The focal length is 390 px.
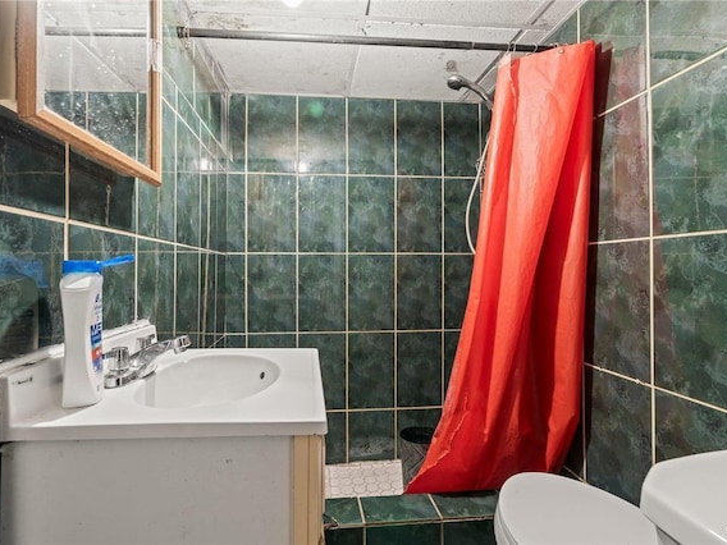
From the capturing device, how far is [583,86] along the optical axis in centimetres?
126

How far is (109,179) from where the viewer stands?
89 cm

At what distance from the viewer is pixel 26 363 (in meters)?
0.62

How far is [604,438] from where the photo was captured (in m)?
1.26

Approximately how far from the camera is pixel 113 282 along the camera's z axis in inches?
35.5

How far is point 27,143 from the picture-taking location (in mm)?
633

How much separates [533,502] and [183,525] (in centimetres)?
86

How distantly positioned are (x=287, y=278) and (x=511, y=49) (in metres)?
1.36

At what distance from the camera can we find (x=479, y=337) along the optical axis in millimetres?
1310

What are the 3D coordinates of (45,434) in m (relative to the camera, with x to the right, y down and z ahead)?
(-0.46, 0.23, 0.56)

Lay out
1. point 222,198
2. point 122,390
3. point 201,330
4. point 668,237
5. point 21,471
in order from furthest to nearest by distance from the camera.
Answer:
point 222,198 > point 201,330 > point 668,237 > point 122,390 > point 21,471

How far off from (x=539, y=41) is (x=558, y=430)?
1499mm

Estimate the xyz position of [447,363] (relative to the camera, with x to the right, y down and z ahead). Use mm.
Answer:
(435, 475, 2045)

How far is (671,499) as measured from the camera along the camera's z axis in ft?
1.55

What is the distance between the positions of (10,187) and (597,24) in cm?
163

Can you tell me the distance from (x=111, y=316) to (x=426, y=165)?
1599mm

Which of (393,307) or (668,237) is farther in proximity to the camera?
(393,307)

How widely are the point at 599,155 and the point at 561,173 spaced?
136 millimetres

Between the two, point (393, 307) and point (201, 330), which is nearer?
point (201, 330)

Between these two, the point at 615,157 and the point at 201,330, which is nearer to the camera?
the point at 615,157

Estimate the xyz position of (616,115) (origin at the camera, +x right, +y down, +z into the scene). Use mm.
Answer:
(783, -486, 1221)

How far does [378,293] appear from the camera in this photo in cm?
201

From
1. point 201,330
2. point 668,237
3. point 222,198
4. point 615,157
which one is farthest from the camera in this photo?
point 222,198
